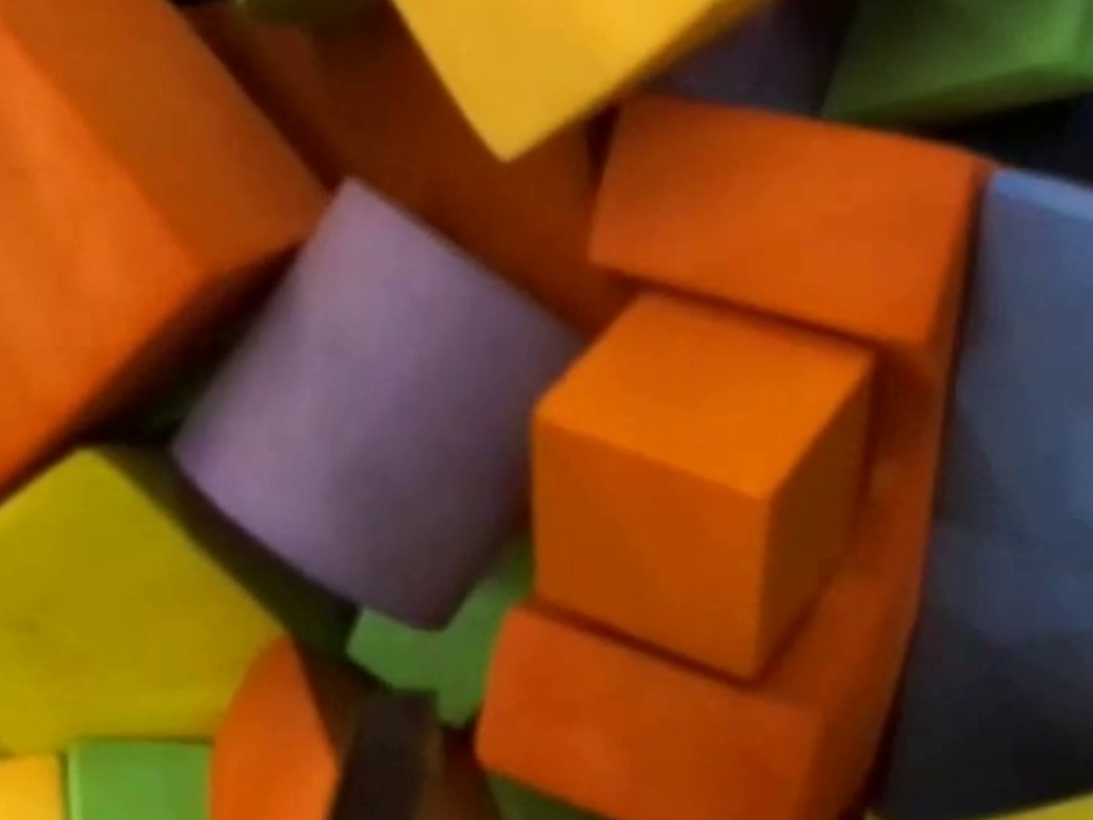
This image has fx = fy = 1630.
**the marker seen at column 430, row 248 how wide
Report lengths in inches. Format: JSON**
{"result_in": null}

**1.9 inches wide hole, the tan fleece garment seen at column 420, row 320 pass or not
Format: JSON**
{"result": null}

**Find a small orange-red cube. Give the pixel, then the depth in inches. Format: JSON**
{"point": [701, 484], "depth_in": 5.9}

